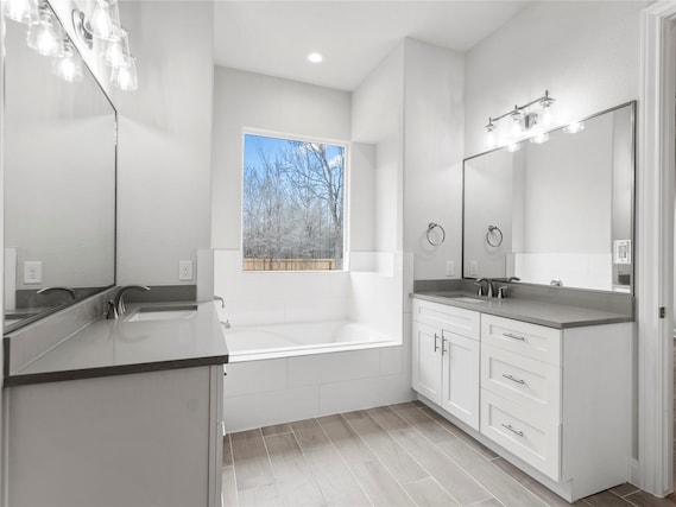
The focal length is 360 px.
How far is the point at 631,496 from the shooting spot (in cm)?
172

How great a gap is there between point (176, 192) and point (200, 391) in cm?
151

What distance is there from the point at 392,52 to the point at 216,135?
170 cm

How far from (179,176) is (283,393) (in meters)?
1.58

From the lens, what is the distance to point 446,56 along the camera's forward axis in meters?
3.02

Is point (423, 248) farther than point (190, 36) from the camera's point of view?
Yes

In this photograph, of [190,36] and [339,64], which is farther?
[339,64]

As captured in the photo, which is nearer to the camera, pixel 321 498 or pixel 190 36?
pixel 321 498

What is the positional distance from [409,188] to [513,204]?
778 millimetres

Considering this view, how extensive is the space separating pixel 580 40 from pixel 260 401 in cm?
302

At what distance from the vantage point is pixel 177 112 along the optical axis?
7.30ft

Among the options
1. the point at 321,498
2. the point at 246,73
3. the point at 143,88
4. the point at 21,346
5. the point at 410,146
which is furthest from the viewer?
the point at 246,73

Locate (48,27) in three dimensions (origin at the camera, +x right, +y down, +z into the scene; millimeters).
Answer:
(-951, -740, 1190)

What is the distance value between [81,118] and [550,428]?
2539 millimetres

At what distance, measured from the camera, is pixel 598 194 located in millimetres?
2058

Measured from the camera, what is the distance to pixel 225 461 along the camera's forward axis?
6.67 feet

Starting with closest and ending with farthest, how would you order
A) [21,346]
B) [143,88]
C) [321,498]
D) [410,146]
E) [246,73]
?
[21,346] < [321,498] < [143,88] < [410,146] < [246,73]

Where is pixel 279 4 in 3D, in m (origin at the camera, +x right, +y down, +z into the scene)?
(-0.40, -1.72, 2.49)

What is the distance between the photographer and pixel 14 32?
3.31 ft

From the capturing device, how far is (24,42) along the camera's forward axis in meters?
1.07

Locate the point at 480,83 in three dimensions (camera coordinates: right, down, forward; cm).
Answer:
(116, -138, 292)

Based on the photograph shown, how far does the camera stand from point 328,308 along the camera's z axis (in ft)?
12.4

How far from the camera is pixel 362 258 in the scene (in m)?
3.77
